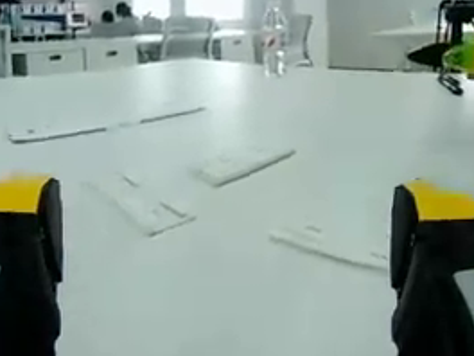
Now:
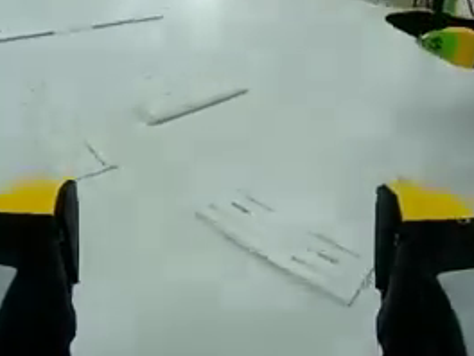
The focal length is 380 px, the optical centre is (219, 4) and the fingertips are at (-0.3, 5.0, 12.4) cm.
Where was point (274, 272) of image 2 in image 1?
[358, 269]
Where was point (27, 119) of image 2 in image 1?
[98, 192]
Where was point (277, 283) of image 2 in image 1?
[361, 278]
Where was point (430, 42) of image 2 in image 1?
[452, 59]
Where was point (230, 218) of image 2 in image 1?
[306, 238]
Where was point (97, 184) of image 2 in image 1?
[180, 232]
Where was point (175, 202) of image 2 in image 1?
[250, 237]
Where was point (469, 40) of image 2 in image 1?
out of view
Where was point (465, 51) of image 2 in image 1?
out of view
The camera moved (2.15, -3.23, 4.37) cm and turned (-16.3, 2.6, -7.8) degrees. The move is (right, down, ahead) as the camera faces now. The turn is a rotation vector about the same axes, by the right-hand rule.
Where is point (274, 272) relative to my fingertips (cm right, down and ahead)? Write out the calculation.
In image 1: (358, 269)
Lens distortion: too large to triangulate
Depth by eye: about 15.5 cm
Right of the camera: about 2.7 cm
Down from the camera: about 13.4 cm
Offset = (right, down, depth) - fingertips = (2.7, 13.4, 15.5) - (-0.3, 5.0, 12.4) = (3.0, 8.4, 3.1) cm
Is that point where the fingertips would close? no
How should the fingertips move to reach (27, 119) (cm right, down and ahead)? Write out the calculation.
In image 1: (98, 192)
Lens distortion: too large to triangulate
Depth by eye: about 26.1 cm
Right of the camera: about -15.0 cm
Down from the camera: about 9.0 cm
Offset = (right, down, depth) - fingertips = (-15.0, 9.0, 26.1) - (-0.3, 5.0, 12.4) = (-14.7, 4.0, 13.7) cm
Is that point where the fingertips would close? no
